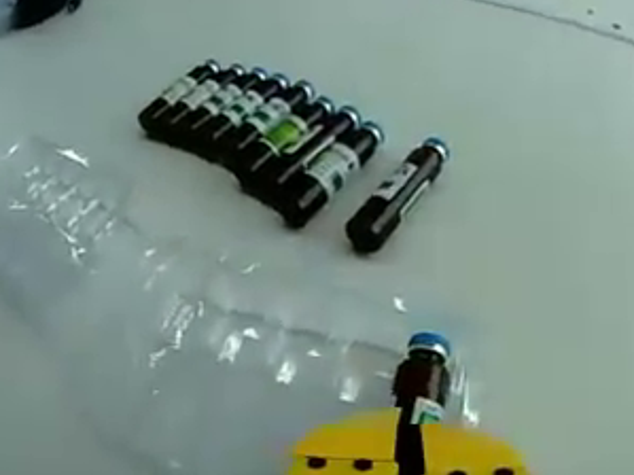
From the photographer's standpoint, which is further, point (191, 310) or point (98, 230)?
point (98, 230)

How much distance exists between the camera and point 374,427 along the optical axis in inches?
3.82

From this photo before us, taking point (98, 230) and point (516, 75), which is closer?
point (98, 230)

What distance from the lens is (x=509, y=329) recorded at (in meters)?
0.17

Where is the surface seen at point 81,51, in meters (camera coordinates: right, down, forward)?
(-0.256, -0.179, 0.392)

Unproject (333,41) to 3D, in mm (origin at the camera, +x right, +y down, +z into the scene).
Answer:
(8, -153, 330)

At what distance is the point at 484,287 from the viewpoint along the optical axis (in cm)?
18.0

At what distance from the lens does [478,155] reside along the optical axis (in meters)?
0.23

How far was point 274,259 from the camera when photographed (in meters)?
0.20

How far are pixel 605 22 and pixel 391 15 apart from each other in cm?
21.5

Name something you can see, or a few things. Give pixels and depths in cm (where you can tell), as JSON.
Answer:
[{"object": "clear plastic box", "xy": [185, 314]}, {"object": "small dark medicine bottle", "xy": [420, 376], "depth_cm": 12.2}, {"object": "long clear ruler-like strip", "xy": [503, 5]}]

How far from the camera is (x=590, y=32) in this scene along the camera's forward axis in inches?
12.47

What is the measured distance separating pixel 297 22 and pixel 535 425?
35.2cm

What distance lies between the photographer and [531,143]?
23.2 centimetres

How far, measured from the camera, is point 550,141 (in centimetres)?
23.1

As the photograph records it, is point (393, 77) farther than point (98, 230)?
Yes

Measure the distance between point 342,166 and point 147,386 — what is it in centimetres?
13.6

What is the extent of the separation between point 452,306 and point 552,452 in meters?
0.07
